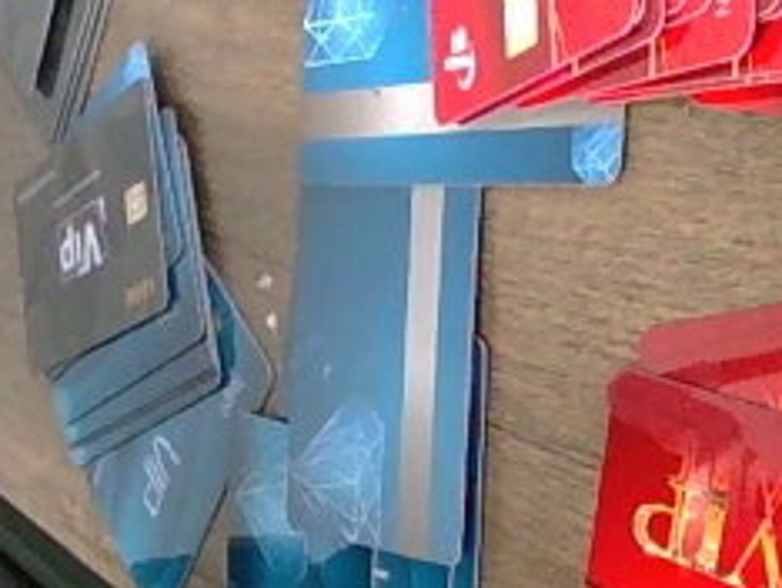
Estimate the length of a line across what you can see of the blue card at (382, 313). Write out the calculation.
Actual size ≈ 6.5 cm
Edges: (370, 545), (390, 189)
Size in the image = √((390 − 370)² + (545 − 189)²) = 357 px
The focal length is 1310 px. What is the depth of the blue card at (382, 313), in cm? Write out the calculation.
Distance from the camera = focal length × actual size ÷ size in the image = 1310 × 6.5 ÷ 357 = 23.9 cm
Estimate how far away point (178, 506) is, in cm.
30.4
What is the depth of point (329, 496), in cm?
25.2
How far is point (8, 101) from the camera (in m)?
0.37
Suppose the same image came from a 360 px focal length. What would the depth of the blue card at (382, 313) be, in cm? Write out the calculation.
Distance from the camera = focal length × actual size ÷ size in the image = 360 × 6.5 ÷ 357 = 6.6 cm
